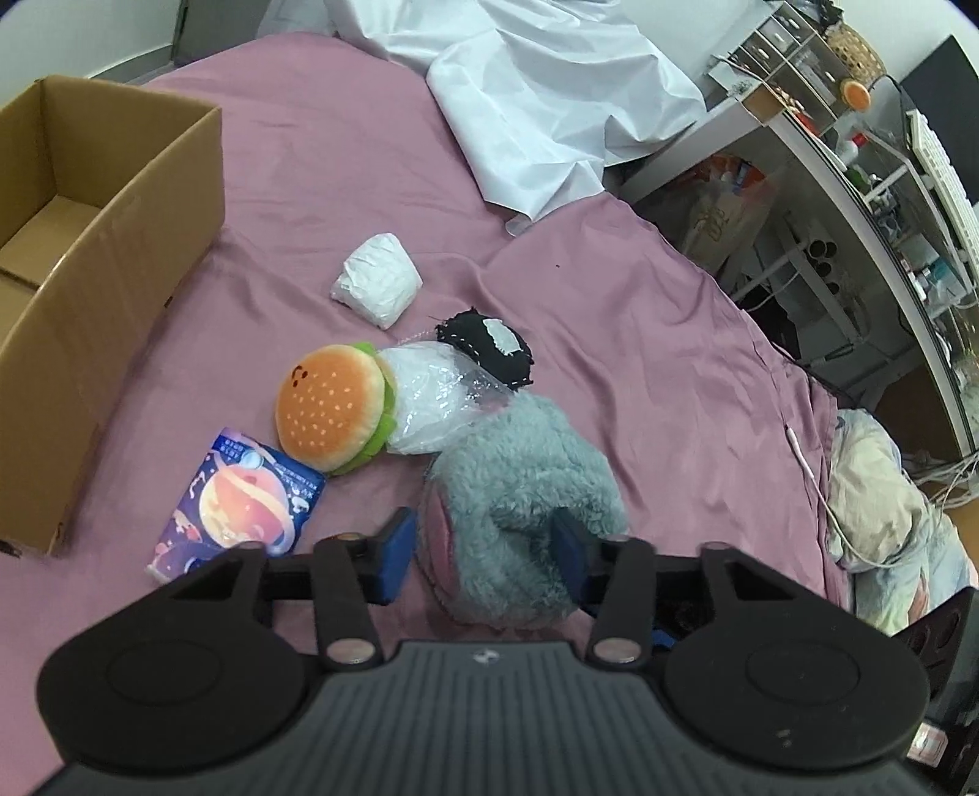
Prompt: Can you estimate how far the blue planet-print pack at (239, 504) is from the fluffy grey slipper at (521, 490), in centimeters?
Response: 10.9 centimeters

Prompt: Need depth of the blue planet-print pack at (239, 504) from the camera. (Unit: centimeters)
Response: 15.8 centimeters

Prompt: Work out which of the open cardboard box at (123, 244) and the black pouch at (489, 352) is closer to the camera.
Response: the open cardboard box

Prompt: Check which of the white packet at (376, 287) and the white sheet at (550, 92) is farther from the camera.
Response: the white sheet

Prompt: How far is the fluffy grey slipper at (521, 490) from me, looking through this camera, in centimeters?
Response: 14.8 centimeters

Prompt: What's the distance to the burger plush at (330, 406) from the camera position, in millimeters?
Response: 173 millimeters

